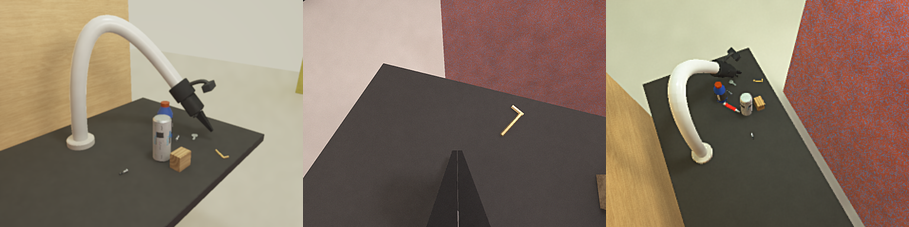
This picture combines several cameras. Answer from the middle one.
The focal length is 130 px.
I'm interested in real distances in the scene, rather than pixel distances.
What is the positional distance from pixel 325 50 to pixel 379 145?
1.674 meters

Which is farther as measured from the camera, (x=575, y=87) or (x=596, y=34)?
(x=575, y=87)

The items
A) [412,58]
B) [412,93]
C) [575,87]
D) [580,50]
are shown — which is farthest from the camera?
[412,58]

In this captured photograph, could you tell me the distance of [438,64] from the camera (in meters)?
1.199

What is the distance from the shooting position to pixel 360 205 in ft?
0.467

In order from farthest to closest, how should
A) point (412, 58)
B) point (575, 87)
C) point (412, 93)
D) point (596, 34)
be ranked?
point (412, 58) → point (575, 87) → point (596, 34) → point (412, 93)

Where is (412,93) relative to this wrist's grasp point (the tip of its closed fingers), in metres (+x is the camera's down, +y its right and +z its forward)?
(-0.072, -0.069, 0.071)

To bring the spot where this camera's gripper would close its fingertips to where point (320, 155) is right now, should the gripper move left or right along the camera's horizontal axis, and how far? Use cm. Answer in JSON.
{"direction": "left", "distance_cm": 16.9}

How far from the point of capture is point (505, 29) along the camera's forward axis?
442 millimetres

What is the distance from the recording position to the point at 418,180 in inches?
6.06

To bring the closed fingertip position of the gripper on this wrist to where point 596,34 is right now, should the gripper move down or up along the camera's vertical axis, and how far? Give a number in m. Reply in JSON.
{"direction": "up", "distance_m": 0.273}

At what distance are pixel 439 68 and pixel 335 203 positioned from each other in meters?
1.149

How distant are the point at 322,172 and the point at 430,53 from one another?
1.281 m

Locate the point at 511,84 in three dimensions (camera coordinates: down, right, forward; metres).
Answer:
(-0.143, 0.287, 0.655)

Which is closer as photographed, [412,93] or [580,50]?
[412,93]

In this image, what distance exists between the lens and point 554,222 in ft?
0.458

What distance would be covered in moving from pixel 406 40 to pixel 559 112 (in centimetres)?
150.0

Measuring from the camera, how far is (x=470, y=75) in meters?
0.675

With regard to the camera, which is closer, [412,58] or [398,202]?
[398,202]

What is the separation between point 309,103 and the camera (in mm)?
1004

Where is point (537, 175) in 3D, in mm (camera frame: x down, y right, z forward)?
(75, 100, 159)

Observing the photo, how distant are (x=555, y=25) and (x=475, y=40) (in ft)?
0.809

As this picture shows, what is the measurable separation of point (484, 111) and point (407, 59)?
123.5cm

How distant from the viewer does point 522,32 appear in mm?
433

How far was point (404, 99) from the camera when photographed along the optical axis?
7.85 inches

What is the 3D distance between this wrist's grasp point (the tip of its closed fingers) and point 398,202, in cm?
8.7

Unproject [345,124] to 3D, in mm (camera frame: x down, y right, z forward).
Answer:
(15, -150, 181)
